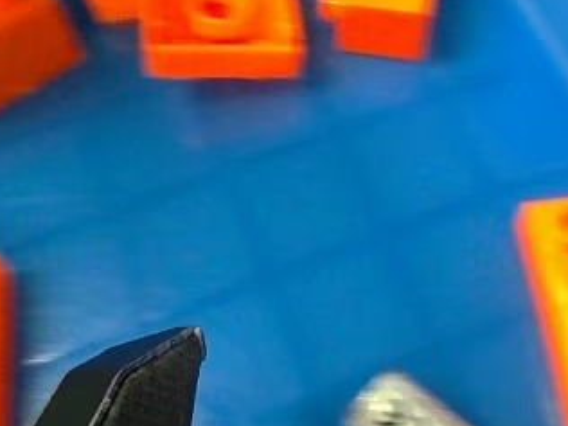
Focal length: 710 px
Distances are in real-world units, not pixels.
The straight-line distance between the spot at pixel (65, 187) and the spot at pixel (486, 205) is 8.4 centimetres.
The straight-line distance between the spot at pixel (141, 263) and the spot at pixel (153, 169) is 2.1 centimetres.
The straight-line distance between the spot at pixel (250, 45) and the spot at pixel (31, 261) is 6.1 centimetres.
In camera coordinates, the spot at pixel (153, 169) has a depth of 14.8 centimetres.
